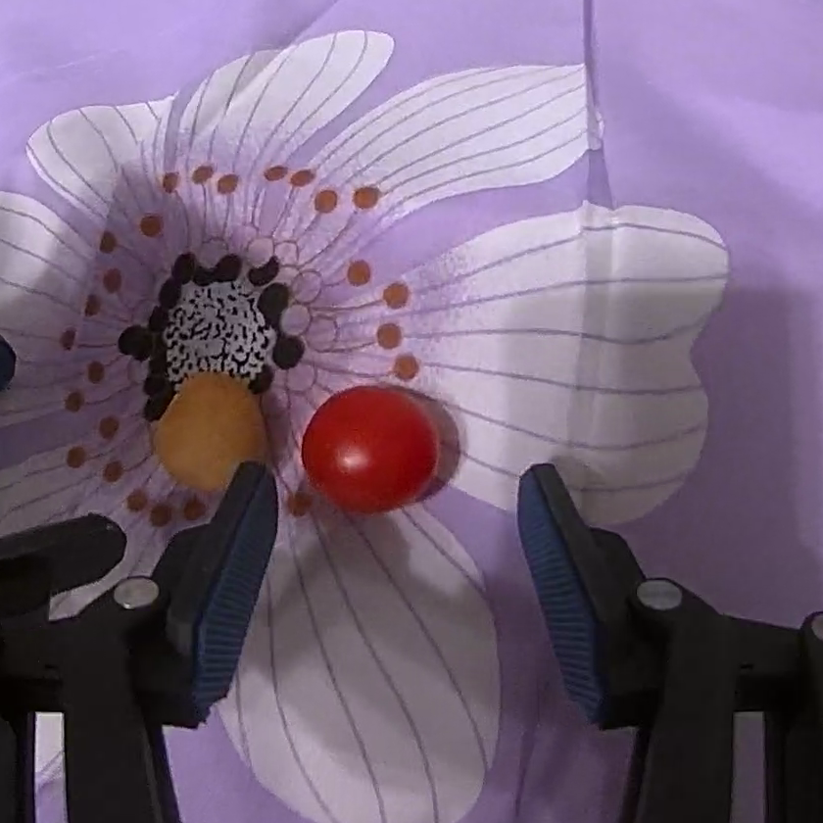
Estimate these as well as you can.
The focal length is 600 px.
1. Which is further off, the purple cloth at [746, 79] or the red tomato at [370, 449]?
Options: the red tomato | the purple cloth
the purple cloth
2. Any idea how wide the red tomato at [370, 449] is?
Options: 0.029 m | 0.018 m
0.029 m
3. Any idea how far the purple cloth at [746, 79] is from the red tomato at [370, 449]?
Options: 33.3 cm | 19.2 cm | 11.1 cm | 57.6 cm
19.2 cm
